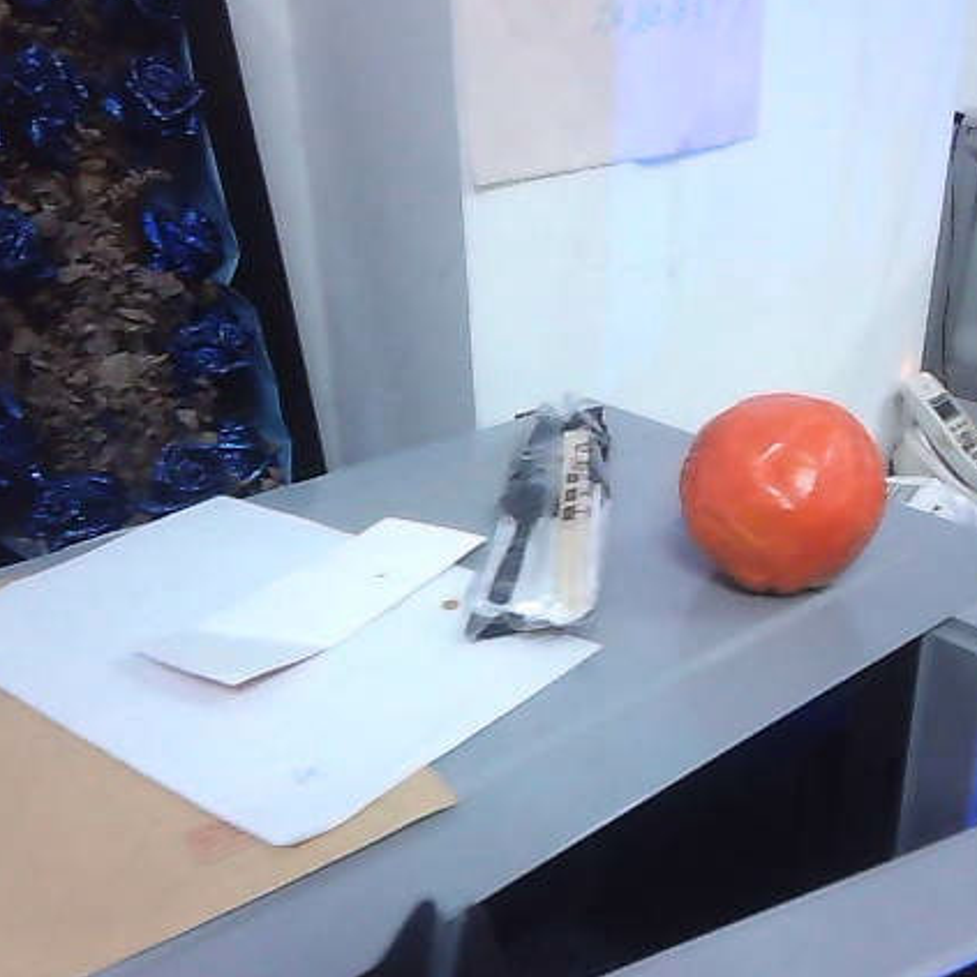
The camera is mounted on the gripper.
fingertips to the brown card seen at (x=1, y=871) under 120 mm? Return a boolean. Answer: False
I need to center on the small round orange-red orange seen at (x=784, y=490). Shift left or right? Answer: Right.
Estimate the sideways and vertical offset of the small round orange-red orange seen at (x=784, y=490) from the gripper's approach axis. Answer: 8.8 cm right; 9.5 cm down.
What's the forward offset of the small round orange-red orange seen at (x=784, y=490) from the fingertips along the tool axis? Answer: Approximately 25.9 cm.
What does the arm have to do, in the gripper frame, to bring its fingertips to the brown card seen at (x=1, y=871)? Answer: 13.5 cm left; 13.8 cm down; 12.7 cm forward.
